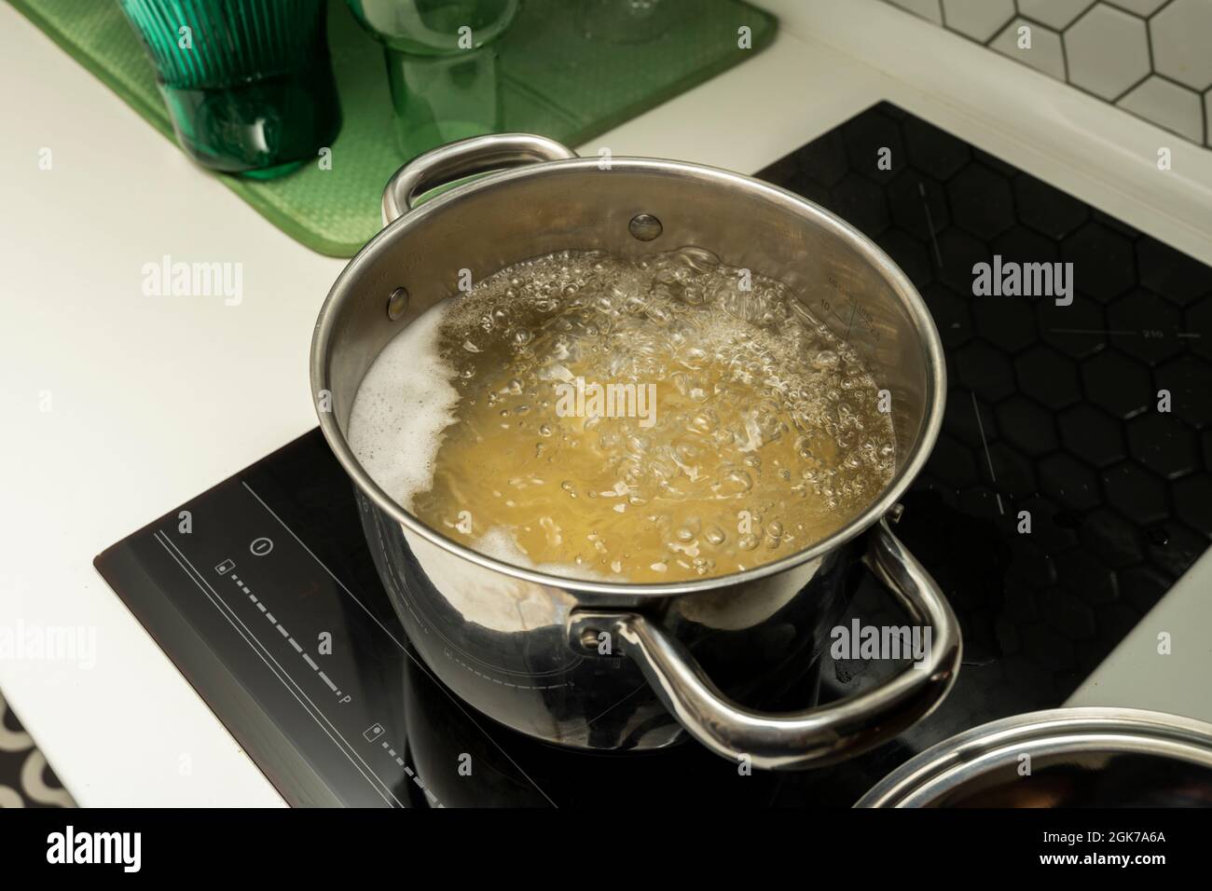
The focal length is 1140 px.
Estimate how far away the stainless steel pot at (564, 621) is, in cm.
47.6
